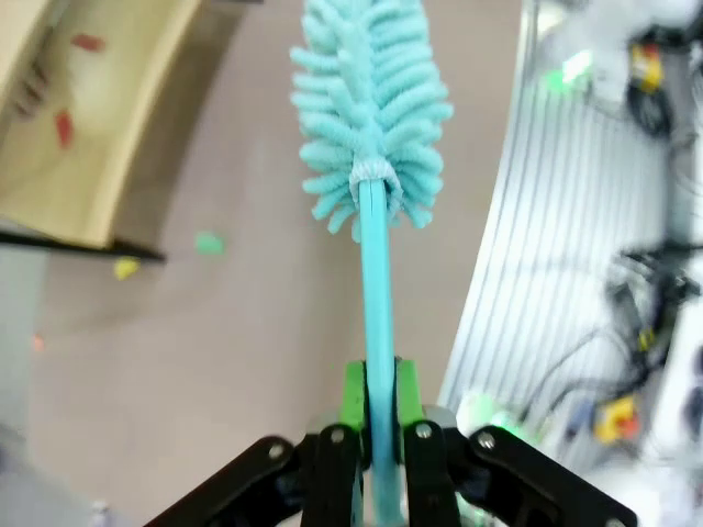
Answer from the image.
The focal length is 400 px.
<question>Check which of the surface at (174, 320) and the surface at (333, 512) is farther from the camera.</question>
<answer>The surface at (174, 320).</answer>
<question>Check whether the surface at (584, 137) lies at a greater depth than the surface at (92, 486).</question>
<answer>Yes.</answer>
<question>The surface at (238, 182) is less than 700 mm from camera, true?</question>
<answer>Yes.</answer>
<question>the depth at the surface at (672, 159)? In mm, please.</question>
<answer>About 701 mm.</answer>
